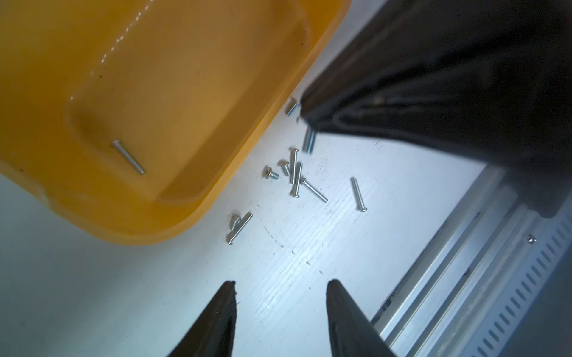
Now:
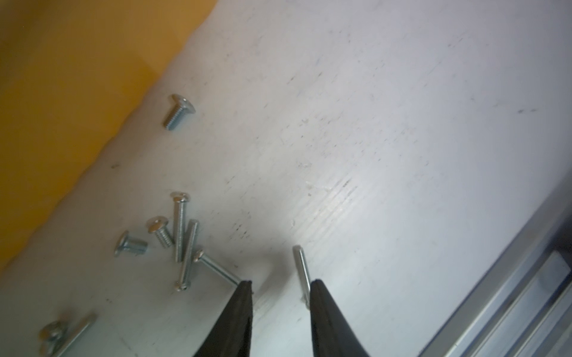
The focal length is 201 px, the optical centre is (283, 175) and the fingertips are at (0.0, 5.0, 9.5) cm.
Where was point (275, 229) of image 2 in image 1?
[340, 169]
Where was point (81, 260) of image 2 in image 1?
[246, 183]
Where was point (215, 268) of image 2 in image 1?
[310, 189]
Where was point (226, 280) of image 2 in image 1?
[316, 196]
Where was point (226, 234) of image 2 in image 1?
[315, 171]
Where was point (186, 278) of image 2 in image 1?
[297, 192]
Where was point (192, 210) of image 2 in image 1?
[299, 157]
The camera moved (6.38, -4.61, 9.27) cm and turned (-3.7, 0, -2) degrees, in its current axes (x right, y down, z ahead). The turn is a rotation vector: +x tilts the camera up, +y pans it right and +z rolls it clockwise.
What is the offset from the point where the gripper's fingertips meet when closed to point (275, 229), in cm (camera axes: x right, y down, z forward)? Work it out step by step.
Match in image 1: (340, 169)
Lens distortion: small
Without the rotation = (340, 169) rotated by (3.7, 0, 2) degrees = (341, 158)
Parallax in y = 158 - 229 = -71 px
Pixels from centre = 158 - 175 = -17 px
Depth = (focal length * move down - pixels from centre * move ahead) / parallax = (201 * (-4.61) - (-17) * 9.27) / (-71) = (-926.61 - (-157.59)) / (-71) = -769.02 / (-71) = 10.8 cm
Right of the camera: about -0.4 cm
Down from the camera: about 2.7 cm
Offset = (right, down, depth) - fingertips = (-0.4, 2.7, 10.8) - (0.0, 5.0, 9.5) = (-0.4, -2.3, 1.3) cm
Would closing now pinch that exact spot? no
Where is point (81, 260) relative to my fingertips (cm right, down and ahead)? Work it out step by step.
Match in image 1: (246, 183)
Lens distortion: small
Without the rotation = (246, 183) rotated by (3.7, 0, 2) degrees = (246, 169)
Parallax in x = 246 - 81 = 165 px
Pixels from centre = 246 - 283 = -37 px
Depth = (focal length * move right - pixels from centre * move ahead) / parallax = (201 * 6.38 - (-37) * 9.27) / 165 = (1282.38 - (-342.99)) / 165 = 1625.37 / 165 = 9.9 cm
Right of the camera: about -10.0 cm
Down from the camera: about 3.9 cm
Offset = (right, down, depth) - fingertips = (-10.0, 3.9, 9.9) - (0.0, 5.0, 9.5) = (-10.0, -1.1, 0.4) cm
Would closing now pinch that exact spot? no
